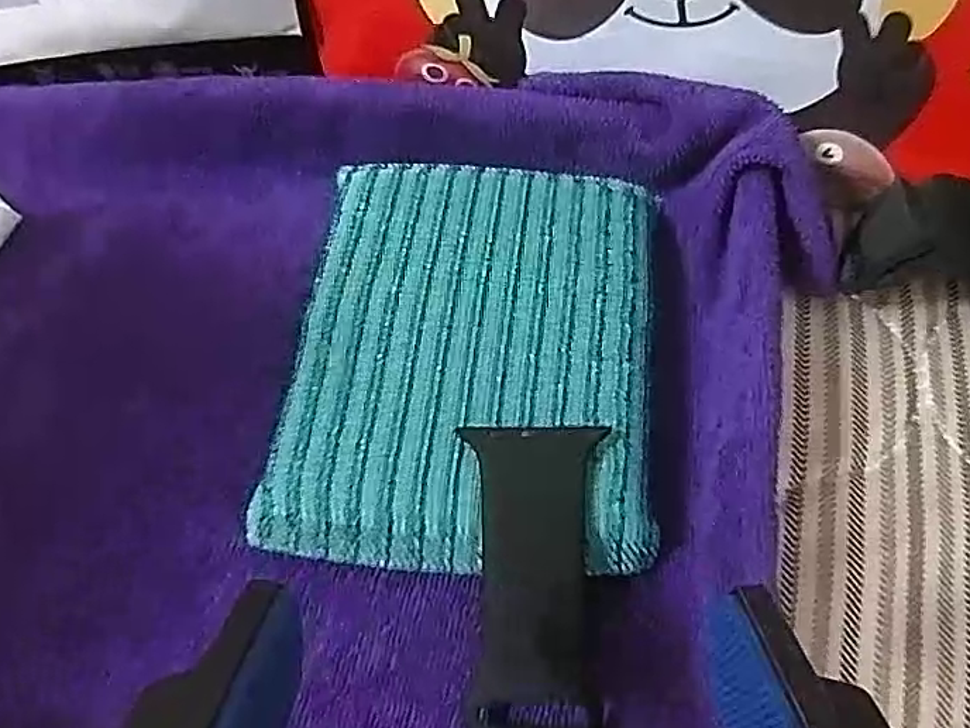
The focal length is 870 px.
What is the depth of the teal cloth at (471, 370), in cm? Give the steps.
Physical size ~ 8.2 cm
Opposite edges: (296, 362), (648, 379)
Size in the image = sqrt((648 - 296)**2 + (379 - 362)**2) = 352 px
Distance from the camera = focal length * physical size / size in the image = 870 * 8.2 / 352 = 20.3 cm
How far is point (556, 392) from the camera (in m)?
0.193
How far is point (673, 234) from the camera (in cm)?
22.6
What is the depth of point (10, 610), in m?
0.186
